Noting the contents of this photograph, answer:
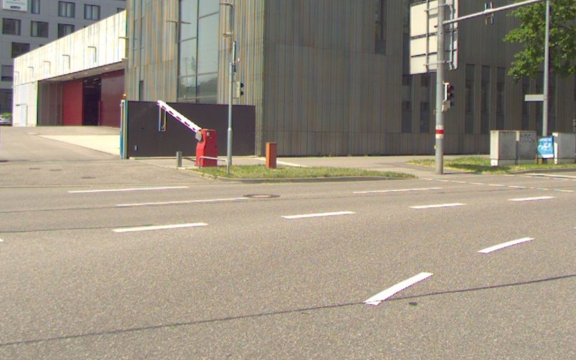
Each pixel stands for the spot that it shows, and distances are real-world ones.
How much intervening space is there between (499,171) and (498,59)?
16432 millimetres

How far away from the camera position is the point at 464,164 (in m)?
24.1

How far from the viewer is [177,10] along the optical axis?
110 feet

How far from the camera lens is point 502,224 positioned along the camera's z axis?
31.4 feet

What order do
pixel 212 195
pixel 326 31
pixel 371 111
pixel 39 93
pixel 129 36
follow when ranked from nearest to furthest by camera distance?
1. pixel 212 195
2. pixel 326 31
3. pixel 371 111
4. pixel 129 36
5. pixel 39 93

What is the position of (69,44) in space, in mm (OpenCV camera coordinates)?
(-19288, -11405, 52602)

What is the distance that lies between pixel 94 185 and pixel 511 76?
23682 millimetres

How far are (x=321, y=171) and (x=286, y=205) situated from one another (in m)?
7.52

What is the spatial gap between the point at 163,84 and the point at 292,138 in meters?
11.0

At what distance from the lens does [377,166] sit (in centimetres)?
2086

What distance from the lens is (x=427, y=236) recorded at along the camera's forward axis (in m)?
8.36

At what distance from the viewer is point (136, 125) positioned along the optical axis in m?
24.1

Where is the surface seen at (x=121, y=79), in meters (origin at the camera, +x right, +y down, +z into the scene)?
(-13.53, -7.77, 48.79)

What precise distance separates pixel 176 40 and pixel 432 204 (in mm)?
24926

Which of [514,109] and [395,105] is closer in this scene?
[395,105]

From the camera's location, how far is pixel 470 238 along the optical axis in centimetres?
835

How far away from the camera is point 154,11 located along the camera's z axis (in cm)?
3578

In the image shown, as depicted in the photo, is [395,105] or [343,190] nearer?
[343,190]

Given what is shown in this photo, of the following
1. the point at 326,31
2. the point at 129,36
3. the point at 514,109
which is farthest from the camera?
the point at 129,36

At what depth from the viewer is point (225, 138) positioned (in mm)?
21457

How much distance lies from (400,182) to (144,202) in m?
7.66

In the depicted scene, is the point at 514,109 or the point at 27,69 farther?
the point at 27,69

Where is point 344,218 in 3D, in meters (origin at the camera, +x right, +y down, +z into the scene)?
(0.88, 0.57, 9.95)
